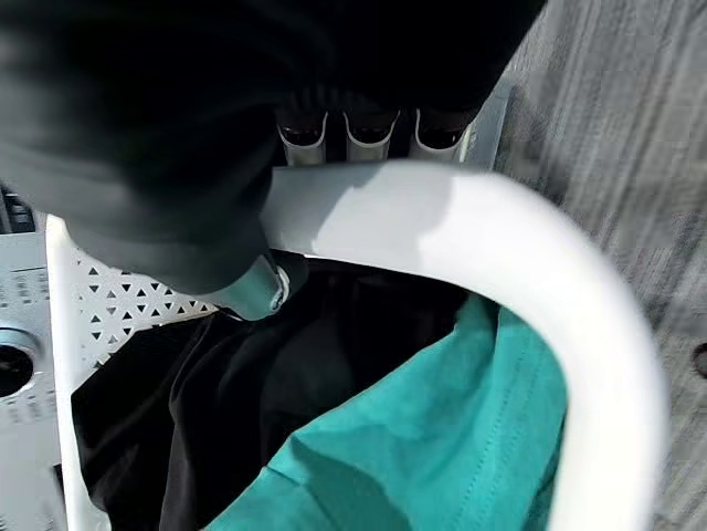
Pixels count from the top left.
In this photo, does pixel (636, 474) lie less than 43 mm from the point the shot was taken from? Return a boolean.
False
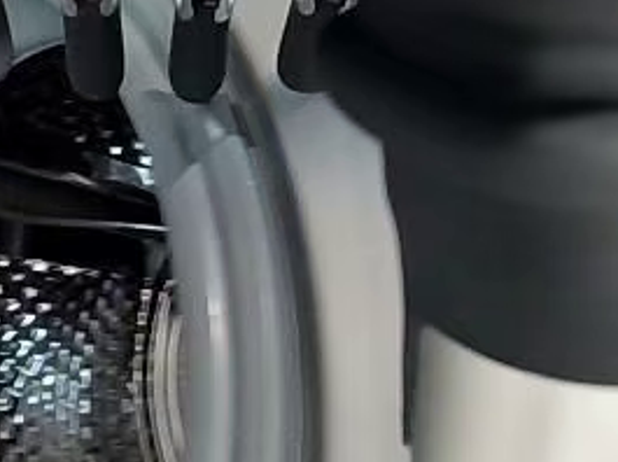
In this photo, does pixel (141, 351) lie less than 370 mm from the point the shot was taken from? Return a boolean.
False
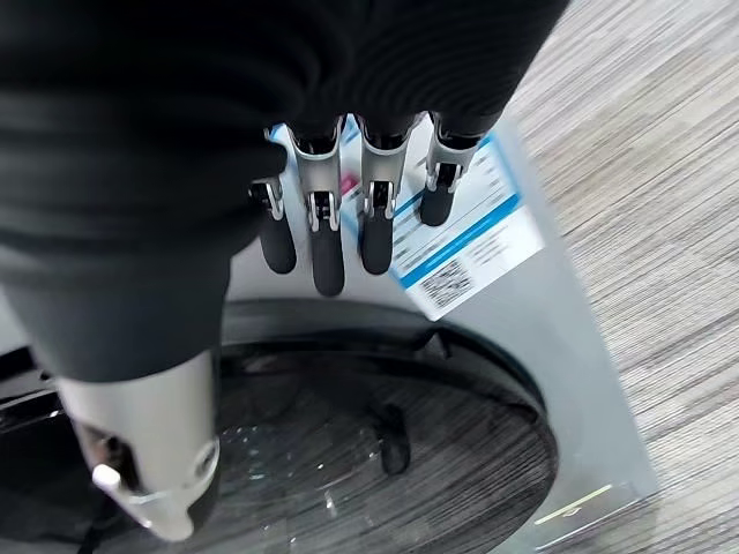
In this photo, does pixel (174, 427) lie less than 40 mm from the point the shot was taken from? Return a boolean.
False
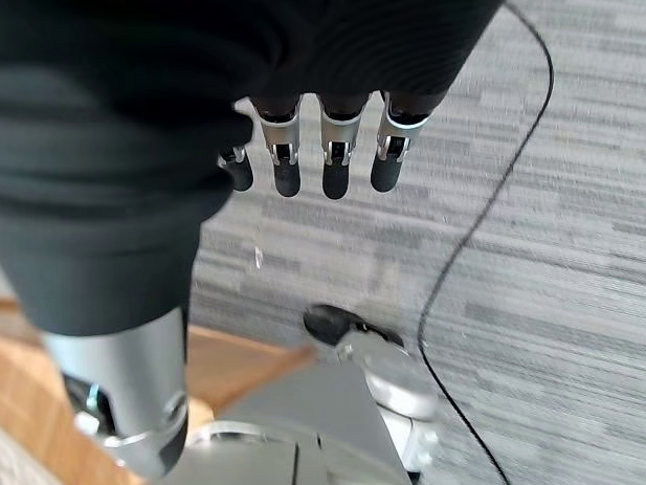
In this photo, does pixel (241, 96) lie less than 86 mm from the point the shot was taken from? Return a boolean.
True
